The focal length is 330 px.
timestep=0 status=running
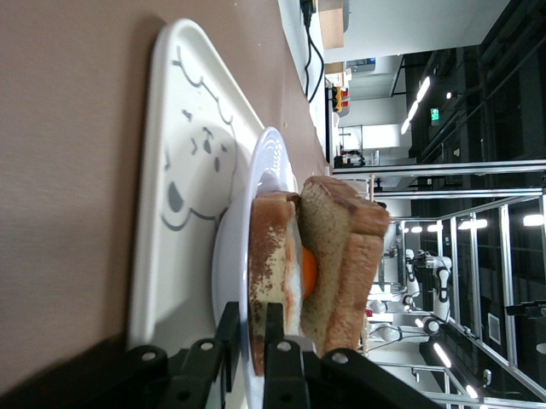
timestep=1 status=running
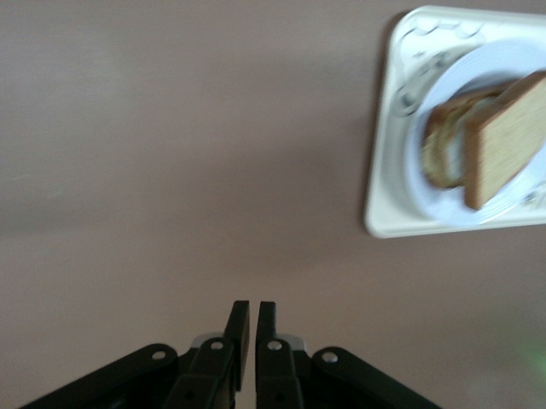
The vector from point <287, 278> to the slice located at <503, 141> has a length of 29.0 centimetres.
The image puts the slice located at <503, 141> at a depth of 32.8 centimetres.
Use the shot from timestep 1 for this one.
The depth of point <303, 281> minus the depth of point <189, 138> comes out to 10.0 centimetres.
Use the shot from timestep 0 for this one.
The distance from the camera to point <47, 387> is 10.1 centimetres.
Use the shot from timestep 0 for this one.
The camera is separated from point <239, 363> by 22.7 centimetres.
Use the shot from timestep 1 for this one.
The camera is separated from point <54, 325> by 38.9 centimetres.
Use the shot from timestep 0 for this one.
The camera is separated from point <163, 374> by 10.9 centimetres.
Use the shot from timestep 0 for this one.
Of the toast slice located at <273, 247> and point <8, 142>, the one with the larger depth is the toast slice located at <273, 247>.
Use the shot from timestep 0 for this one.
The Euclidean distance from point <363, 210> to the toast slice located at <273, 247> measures 5.2 centimetres.
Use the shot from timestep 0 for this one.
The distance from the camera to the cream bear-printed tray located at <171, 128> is 17.2 centimetres.
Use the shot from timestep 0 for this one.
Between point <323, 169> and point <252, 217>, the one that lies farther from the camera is point <323, 169>.
